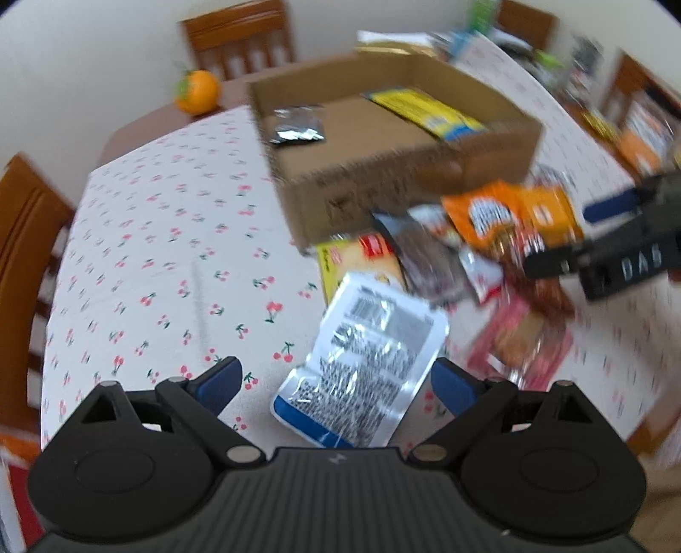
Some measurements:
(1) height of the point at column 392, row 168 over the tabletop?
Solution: approximately 6.5 centimeters
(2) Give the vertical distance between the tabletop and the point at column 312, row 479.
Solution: approximately 14.1 centimeters
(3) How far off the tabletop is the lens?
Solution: approximately 20.4 centimeters
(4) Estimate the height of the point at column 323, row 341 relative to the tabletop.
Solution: approximately 1.8 centimeters
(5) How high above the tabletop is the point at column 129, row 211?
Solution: approximately 0.0 centimeters
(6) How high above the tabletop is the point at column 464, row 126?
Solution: approximately 3.4 centimeters
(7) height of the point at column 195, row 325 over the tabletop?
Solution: approximately 0.0 centimeters
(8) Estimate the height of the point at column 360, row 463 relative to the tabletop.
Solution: approximately 13.6 centimeters
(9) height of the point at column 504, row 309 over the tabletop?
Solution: approximately 1.7 centimeters
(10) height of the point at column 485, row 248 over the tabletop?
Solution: approximately 2.4 centimeters
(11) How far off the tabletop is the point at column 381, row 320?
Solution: approximately 2.2 centimeters
